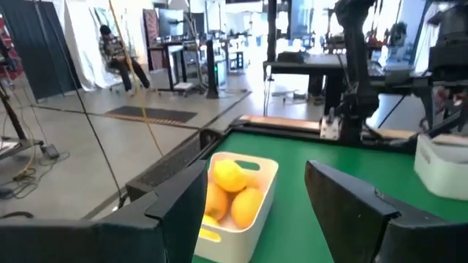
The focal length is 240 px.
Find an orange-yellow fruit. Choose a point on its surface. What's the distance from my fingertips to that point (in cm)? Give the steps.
Where the fingertips would meet: pixel (257, 175), depth ≈ 11.0 cm
Orange-yellow fruit: pixel (229, 177), depth ≈ 41.1 cm
Forward = object depth - fingertip depth = 41.1 - 11.0 = 30.1 cm
Right of the fingertips ≈ -2.0 cm
Down from the fingertips ≈ 5.8 cm
Straight-line distance = √(forward² + right² + down²) = √(30.1² + (-2.0)² + 5.8²) = 30.7 cm
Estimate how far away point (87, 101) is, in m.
4.25
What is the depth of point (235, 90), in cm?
440.0
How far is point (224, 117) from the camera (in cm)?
321.0
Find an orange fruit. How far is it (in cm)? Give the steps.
Position in the image: (246, 204)
Edge pixels: (237, 225), (253, 188)
Apparent size = √((253 - 237)² + (225 - 188)²) = 40 px
Real size ≈ 6.7 cm
Depth = focal length · real size / apparent size = 240 · 6.7 / 40 = 40.2 cm
